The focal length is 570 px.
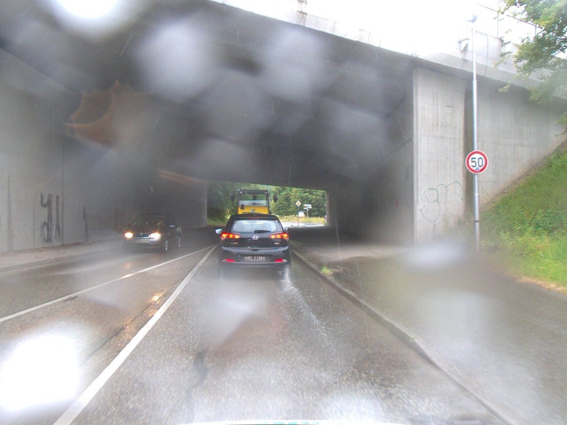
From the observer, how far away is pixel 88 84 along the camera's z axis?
24.9 metres

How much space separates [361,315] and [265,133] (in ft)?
93.9

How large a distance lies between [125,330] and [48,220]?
16.2 metres

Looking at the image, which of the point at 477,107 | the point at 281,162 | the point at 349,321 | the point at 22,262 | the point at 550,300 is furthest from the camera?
the point at 281,162

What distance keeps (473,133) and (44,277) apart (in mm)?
17238

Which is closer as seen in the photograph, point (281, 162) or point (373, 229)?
point (373, 229)

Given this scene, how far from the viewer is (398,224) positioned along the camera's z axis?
2502cm

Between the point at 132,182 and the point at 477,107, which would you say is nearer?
the point at 477,107

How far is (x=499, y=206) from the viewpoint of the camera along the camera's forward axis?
2188 centimetres

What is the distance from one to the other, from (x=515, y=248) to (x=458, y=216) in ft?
23.1

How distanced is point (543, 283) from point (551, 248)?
11.8ft

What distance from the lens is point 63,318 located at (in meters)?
8.06

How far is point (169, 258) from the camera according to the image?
18742mm

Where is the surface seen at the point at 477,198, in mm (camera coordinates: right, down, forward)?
(7811, -528, 23292)

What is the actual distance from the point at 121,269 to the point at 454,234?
11987 millimetres

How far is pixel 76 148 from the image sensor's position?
24699 millimetres

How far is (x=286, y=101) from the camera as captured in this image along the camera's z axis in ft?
86.9

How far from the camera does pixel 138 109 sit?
30.0 m

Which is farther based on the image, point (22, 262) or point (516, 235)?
point (516, 235)

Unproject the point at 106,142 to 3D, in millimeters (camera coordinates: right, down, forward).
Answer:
(-8954, -3362, 28721)

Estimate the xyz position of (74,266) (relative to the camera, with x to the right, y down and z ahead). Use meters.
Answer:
(-5.75, 1.42, 15.66)

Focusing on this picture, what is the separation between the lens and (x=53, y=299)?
9.91 meters

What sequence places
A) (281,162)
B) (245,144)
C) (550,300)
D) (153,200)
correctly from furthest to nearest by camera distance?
(281,162) > (245,144) > (153,200) > (550,300)
